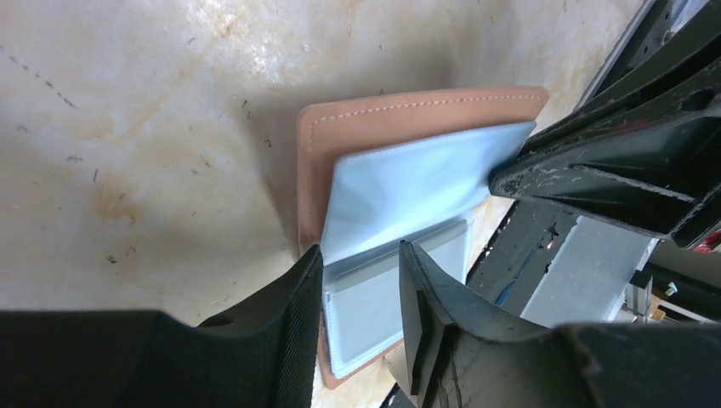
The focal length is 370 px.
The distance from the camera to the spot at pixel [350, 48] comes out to 14 centimeters.
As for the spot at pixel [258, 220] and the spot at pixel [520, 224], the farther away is the spot at pixel [520, 224].
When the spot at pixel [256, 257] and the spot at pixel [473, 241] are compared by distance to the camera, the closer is the spot at pixel [256, 257].
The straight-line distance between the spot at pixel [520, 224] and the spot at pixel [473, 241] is 6 centimeters.
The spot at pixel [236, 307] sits 8 centimeters from the camera.
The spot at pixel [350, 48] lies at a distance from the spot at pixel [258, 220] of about 7 centimeters.
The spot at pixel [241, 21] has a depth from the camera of 11 centimeters.
